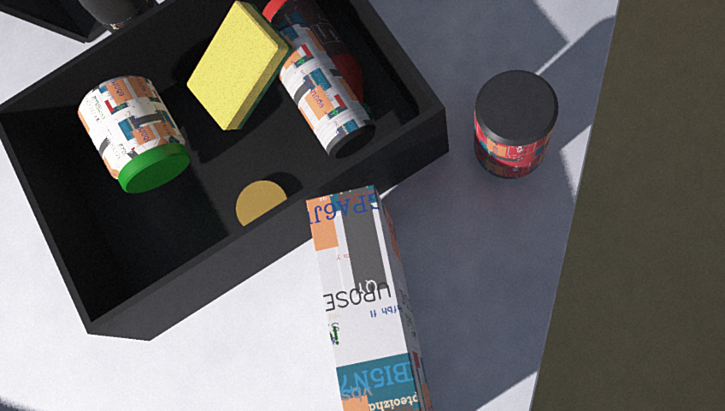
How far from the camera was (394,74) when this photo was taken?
0.695 m

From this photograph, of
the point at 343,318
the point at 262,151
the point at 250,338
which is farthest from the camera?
the point at 262,151

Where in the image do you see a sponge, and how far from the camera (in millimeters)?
(238,65), 633 millimeters

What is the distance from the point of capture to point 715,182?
4.566ft

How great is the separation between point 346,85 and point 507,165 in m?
0.175

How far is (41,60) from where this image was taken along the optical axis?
818mm

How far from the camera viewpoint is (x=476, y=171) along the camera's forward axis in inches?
27.38

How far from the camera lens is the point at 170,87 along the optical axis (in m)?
0.776

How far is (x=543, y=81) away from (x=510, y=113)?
0.137 feet

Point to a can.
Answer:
[514,122]

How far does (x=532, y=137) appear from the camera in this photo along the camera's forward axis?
0.582 m

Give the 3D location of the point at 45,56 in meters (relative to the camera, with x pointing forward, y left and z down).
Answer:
(0.819, 0.394, -0.186)

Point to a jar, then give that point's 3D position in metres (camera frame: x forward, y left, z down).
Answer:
(134, 133), at (0.632, 0.219, -0.069)

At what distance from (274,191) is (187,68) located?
0.633 feet

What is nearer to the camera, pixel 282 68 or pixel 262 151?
pixel 282 68

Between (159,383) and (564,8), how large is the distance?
1.953ft

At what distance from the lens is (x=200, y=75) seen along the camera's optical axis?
2.171ft

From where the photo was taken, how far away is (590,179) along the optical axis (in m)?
1.435

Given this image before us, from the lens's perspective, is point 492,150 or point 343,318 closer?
point 343,318

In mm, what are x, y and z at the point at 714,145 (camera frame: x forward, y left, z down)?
(1411, -755, -127)
